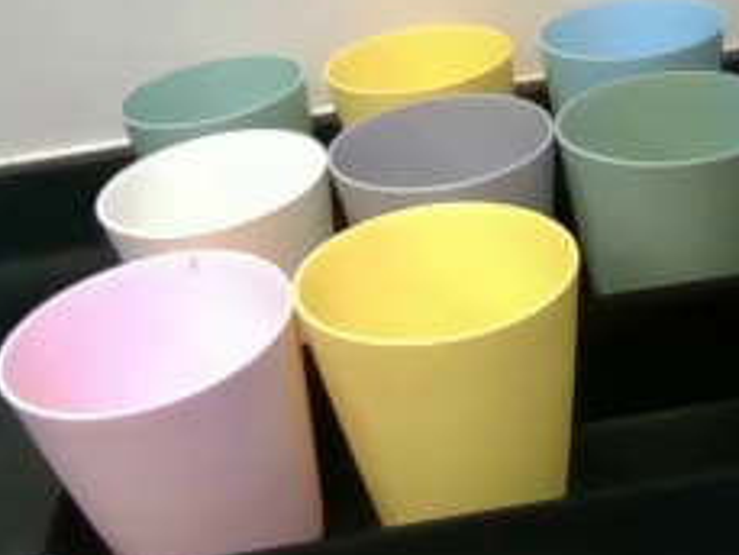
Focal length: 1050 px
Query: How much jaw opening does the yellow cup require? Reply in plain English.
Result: Measured across, the yellow cup comes to 0.066 meters.
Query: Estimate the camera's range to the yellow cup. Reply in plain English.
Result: Relative to the camera, the yellow cup sits at a depth of 0.251 meters.
